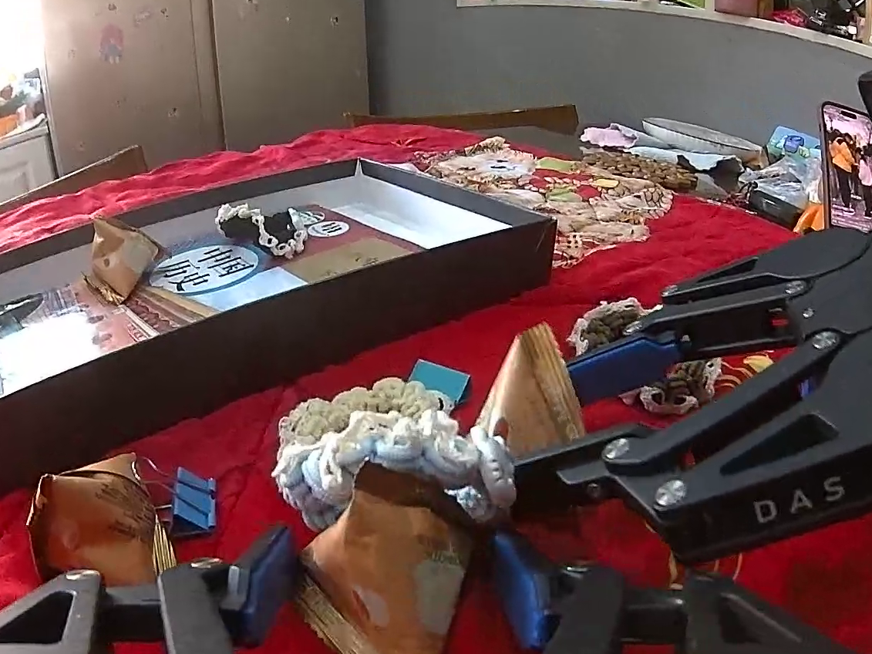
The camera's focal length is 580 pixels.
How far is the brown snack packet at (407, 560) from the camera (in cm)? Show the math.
Physical size ≈ 3.9 cm
Endpoints: (359, 631), (450, 499)
Size in pixels = sqrt((450 - 359)^2 + (631 - 499)^2) = 160 px
Depth = focal length * physical size / size in pixels = 580 * 3.9 / 160 = 14.1 cm
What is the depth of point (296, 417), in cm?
20.4
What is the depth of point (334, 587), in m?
0.131
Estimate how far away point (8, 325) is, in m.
0.297
